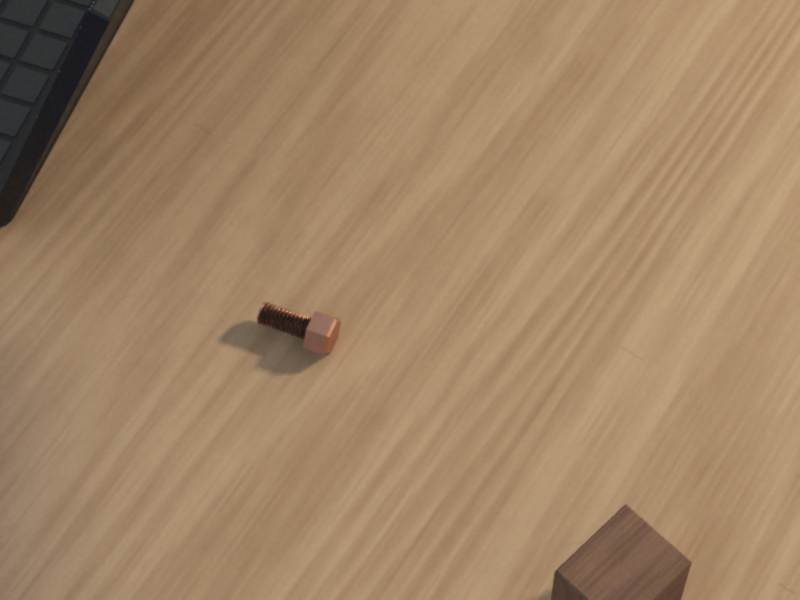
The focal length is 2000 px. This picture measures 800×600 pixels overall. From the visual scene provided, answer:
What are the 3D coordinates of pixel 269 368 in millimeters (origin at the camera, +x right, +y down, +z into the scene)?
(-54, 28, 819)

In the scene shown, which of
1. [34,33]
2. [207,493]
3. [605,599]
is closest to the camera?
[605,599]

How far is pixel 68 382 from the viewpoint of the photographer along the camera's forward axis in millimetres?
817

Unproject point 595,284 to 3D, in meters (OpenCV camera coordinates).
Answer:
(0.082, -0.007, 0.837)

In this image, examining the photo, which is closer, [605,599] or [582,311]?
[605,599]

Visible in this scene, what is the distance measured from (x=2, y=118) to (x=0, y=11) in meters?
0.060

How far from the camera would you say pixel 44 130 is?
0.765 meters

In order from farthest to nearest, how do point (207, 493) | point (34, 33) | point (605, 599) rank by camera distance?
1. point (34, 33)
2. point (207, 493)
3. point (605, 599)

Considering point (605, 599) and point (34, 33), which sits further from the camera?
point (34, 33)

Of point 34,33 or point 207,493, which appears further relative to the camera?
point 34,33

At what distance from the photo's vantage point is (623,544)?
0.722 meters

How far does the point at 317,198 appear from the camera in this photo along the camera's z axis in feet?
2.822

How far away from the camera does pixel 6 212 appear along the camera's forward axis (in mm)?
835

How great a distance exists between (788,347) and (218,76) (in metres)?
0.279

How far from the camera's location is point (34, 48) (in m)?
0.887

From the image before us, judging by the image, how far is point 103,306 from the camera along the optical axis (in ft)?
2.738

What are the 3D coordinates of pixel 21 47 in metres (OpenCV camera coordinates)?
(-0.168, -0.112, 0.888)

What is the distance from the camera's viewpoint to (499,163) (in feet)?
2.848

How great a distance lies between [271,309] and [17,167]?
0.117 metres

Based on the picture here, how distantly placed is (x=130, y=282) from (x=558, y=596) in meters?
0.234

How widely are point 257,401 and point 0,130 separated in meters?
0.171

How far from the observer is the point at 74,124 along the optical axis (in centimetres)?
88.2

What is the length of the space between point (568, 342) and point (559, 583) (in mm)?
132
